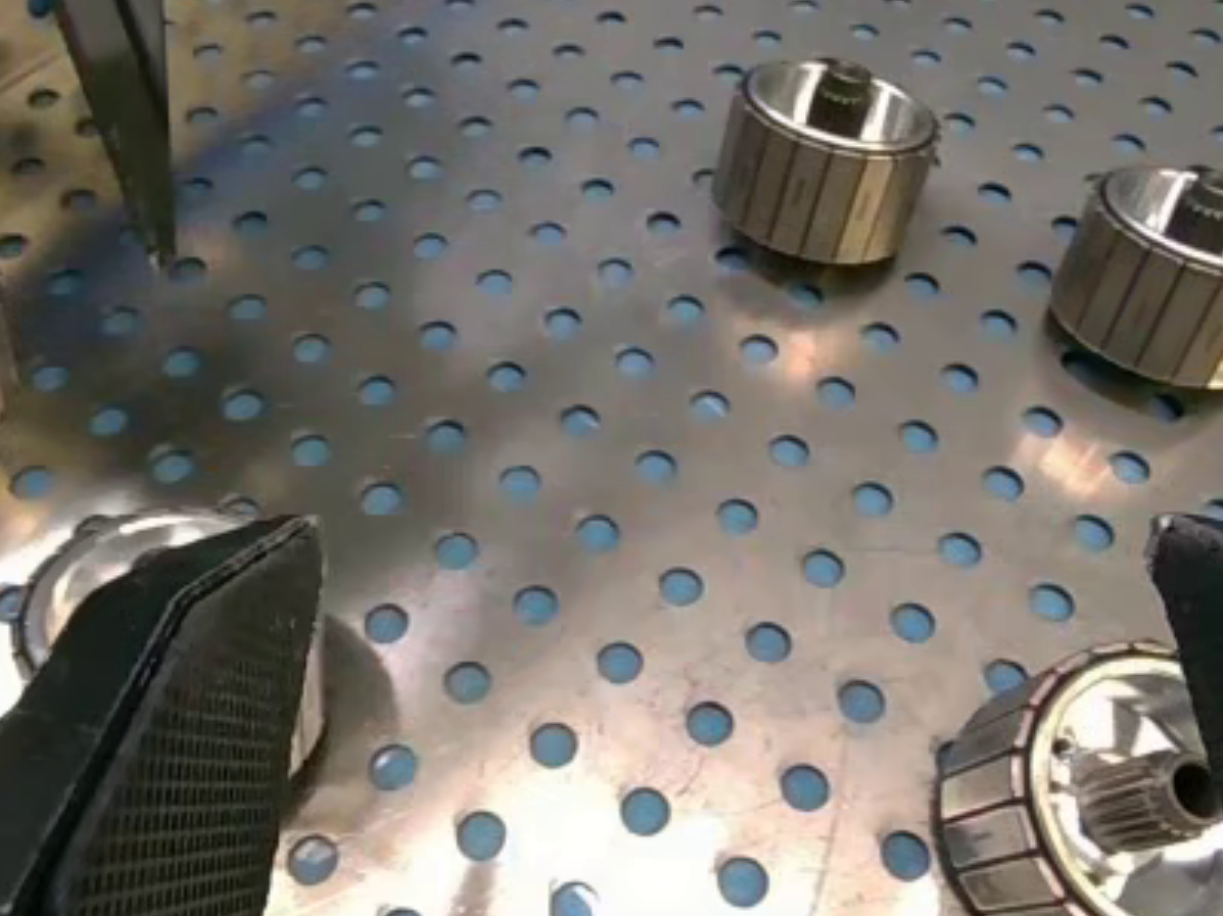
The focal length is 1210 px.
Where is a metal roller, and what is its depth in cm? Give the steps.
Pixel: (826, 163)
Edges: (729, 136), (922, 186)
Apparent size = sqrt((922 - 729)**2 + (186 - 136)**2) = 199 px
Real size ~ 3.4 cm
Depth = focal length * real size / apparent size = 1210 * 3.4 / 199 = 20.7 cm
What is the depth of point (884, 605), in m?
0.18
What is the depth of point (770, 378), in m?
0.20
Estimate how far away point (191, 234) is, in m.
0.22
